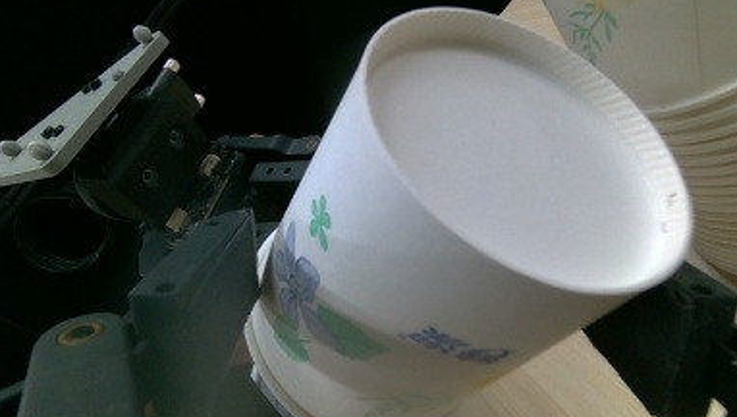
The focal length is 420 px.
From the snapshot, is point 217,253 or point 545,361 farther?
point 545,361

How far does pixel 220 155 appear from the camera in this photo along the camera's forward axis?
0.601ft

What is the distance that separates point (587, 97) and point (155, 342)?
84 millimetres

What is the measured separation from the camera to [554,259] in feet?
0.151

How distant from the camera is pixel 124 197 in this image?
13.8 centimetres

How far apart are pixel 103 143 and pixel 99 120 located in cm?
2.3

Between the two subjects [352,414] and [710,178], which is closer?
[352,414]

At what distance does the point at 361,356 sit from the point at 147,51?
0.120 m

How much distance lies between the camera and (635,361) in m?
0.087

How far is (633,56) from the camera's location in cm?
11.5

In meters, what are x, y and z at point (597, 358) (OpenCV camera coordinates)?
(0.107, 0.070, 0.195)

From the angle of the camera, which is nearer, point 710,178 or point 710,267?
point 710,178

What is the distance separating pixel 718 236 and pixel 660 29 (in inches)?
3.70

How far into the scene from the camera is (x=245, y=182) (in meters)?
0.179

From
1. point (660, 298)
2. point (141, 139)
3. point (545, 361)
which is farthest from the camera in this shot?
point (545, 361)

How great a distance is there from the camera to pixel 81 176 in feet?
0.427

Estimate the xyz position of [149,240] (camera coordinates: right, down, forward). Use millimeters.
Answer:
(-91, 13, 174)

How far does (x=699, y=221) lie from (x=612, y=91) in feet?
0.428

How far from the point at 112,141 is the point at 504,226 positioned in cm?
14.1

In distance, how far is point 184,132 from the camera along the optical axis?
16.5cm

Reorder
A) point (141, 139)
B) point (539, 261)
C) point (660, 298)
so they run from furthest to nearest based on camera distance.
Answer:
point (141, 139) → point (660, 298) → point (539, 261)

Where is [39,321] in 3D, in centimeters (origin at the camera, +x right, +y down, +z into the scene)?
(-91.9, 31.6, 116.6)

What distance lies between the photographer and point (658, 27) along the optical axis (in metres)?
0.106
